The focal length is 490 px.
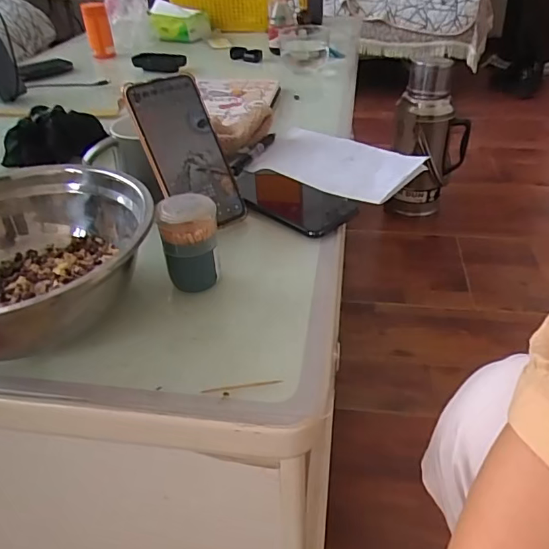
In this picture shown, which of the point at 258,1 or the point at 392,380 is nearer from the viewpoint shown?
the point at 392,380

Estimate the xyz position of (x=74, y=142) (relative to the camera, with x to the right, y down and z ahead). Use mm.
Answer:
(-261, -172, 644)

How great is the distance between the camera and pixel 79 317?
34.9cm

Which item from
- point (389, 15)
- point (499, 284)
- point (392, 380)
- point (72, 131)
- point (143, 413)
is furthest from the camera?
point (389, 15)

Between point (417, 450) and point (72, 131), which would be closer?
point (72, 131)

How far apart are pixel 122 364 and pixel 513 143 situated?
1.71 meters

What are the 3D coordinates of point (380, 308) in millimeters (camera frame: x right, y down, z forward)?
(234, 75, 1094)

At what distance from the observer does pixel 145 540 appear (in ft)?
1.79

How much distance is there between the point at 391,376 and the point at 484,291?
0.35 metres

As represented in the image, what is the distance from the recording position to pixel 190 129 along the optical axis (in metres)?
0.50

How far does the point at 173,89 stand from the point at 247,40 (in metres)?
0.85

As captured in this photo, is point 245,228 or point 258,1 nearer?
point 245,228

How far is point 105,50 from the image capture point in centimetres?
114.8

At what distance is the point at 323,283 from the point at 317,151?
278 mm

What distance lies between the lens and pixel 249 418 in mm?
324

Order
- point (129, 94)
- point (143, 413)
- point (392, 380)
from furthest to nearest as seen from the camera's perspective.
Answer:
point (392, 380) → point (129, 94) → point (143, 413)

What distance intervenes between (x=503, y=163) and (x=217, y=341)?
1510 millimetres

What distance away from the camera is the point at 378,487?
0.77 metres

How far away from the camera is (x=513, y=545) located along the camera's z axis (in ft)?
0.67

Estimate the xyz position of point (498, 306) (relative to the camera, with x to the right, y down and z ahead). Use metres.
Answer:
(0.492, 0.070, 1.081)

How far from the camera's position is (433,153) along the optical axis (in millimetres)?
1260

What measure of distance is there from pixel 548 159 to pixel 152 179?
5.122 ft

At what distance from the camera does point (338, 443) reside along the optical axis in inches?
32.00
